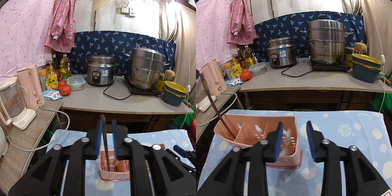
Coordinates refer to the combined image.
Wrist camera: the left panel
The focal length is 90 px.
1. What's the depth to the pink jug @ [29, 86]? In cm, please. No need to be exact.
39cm or so.
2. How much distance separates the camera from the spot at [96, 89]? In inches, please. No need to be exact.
Somewhere near 30in.
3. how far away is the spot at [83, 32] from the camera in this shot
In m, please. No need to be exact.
I'd say 0.80m.
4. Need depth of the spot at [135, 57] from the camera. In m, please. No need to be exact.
It's 0.60m away.
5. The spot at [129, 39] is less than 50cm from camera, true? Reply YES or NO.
NO.
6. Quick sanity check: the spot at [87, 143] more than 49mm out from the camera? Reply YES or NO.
YES.
